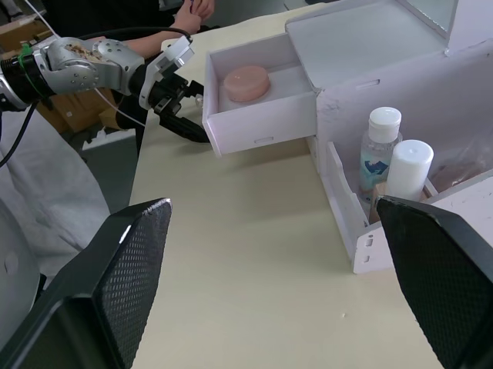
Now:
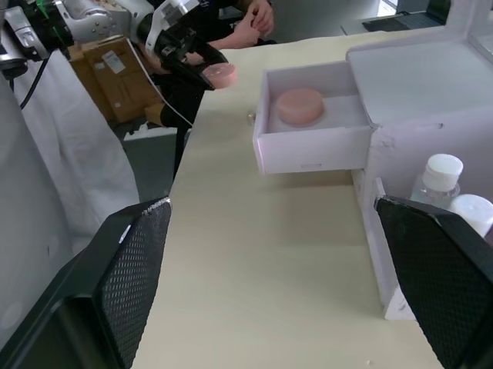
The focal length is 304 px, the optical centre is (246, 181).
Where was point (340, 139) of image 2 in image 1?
[287, 108]
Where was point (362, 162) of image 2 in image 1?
[313, 128]
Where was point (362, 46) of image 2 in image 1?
[298, 16]
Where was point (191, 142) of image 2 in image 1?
[146, 140]
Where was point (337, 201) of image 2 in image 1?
[297, 171]
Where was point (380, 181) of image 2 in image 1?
[332, 145]
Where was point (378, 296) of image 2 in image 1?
[346, 253]
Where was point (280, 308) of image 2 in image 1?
[256, 282]
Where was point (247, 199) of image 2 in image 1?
[210, 184]
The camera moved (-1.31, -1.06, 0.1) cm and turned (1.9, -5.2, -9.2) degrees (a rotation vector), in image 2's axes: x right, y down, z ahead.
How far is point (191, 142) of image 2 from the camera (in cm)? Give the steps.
In image 1: (146, 140)
Lens distortion: small
Without the rotation = (146, 140) rotated by (-1.9, 5.2, 9.2) degrees = (183, 138)
Shift in x = 183 - 191 = -8 px, too small to triangulate
Estimated depth ≈ 48.2 cm
